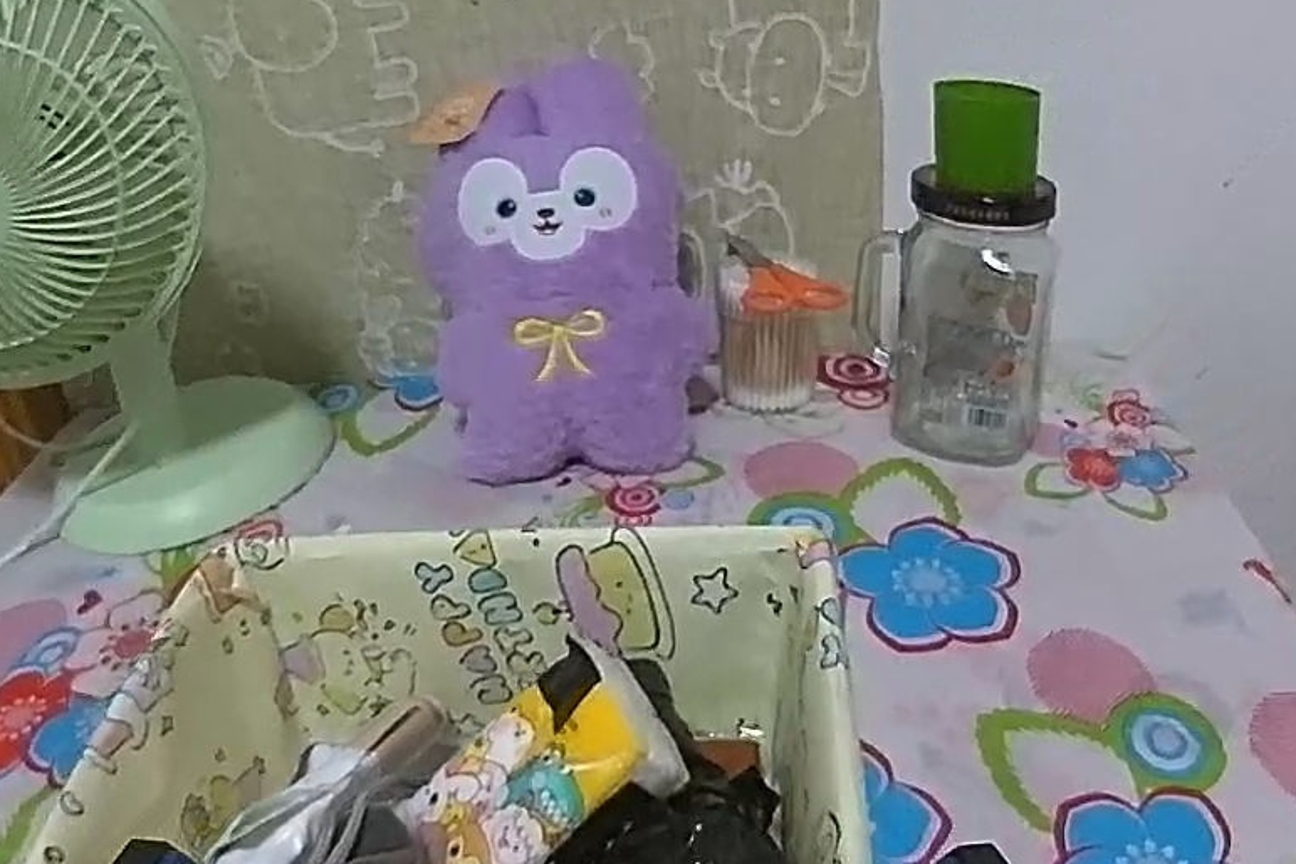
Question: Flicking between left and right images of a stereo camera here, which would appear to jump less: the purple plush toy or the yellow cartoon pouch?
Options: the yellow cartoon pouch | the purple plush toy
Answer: the purple plush toy

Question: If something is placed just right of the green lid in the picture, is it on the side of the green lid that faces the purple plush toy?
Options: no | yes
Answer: no

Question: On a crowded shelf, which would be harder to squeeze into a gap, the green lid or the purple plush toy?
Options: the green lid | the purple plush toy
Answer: the purple plush toy

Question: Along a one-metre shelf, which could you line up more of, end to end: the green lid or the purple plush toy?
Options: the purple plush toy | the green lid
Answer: the green lid

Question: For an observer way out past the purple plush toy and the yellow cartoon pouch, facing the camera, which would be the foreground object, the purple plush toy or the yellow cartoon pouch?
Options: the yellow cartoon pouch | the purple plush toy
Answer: the purple plush toy

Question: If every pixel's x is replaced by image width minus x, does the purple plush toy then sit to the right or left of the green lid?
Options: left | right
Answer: right

